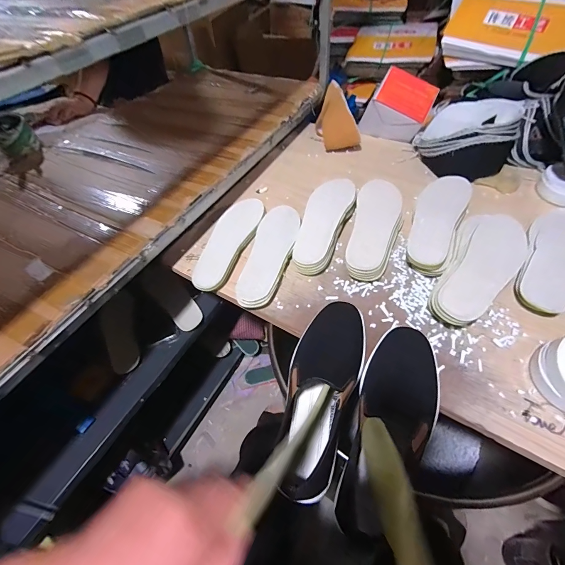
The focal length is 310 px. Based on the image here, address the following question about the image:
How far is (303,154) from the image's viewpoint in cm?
82.3

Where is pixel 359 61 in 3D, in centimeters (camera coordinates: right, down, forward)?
(30.0, -85.4, 121.5)

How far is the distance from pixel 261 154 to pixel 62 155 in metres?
0.485

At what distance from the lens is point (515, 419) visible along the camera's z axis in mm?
412

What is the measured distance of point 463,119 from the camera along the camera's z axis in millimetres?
768

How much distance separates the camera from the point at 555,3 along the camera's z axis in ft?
2.532

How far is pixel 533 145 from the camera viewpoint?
68.7 centimetres

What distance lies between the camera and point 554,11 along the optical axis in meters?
0.765

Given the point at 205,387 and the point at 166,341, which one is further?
the point at 205,387

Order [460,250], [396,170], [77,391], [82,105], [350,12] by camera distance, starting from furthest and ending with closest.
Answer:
[350,12] > [82,105] > [396,170] > [77,391] > [460,250]

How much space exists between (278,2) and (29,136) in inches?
76.80

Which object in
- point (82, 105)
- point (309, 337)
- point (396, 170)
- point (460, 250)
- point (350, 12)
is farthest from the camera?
point (350, 12)

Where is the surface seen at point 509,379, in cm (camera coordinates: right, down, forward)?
(32.1, 13.6, 44.3)

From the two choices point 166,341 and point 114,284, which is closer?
point 114,284

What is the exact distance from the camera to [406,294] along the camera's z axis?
21.06 inches

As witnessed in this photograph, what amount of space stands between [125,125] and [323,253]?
678 millimetres

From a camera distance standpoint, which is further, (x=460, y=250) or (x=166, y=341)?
(x=166, y=341)

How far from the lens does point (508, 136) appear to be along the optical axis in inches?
25.05

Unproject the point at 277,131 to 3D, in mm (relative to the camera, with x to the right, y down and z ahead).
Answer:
(-13, -375, 777)

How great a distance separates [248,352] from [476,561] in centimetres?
81.5

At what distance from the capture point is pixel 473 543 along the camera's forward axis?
80.5 cm

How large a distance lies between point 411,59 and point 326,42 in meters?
0.534

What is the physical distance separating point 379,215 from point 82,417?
716mm
